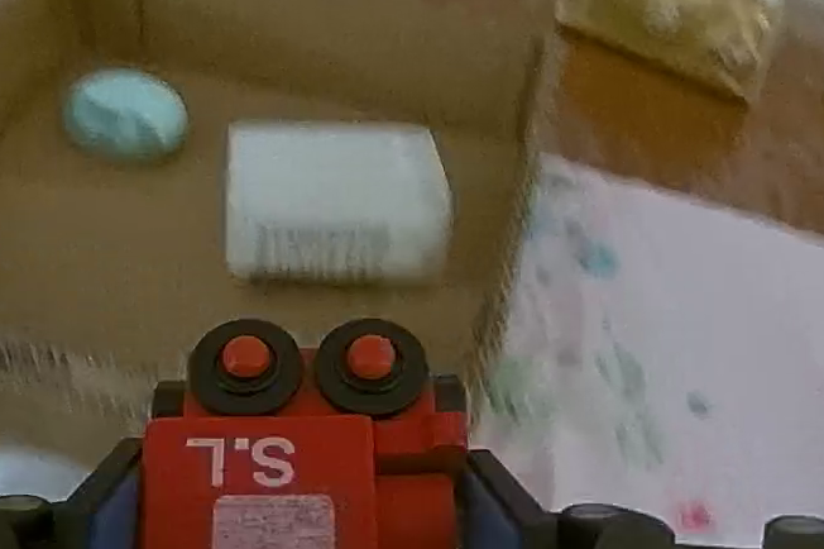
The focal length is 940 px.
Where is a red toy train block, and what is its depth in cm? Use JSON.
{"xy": [293, 473], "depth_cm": 12.6}
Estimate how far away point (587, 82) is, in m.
0.521
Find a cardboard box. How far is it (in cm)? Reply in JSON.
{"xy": [27, 285], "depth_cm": 36.6}
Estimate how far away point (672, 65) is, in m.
0.528
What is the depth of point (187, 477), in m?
0.126
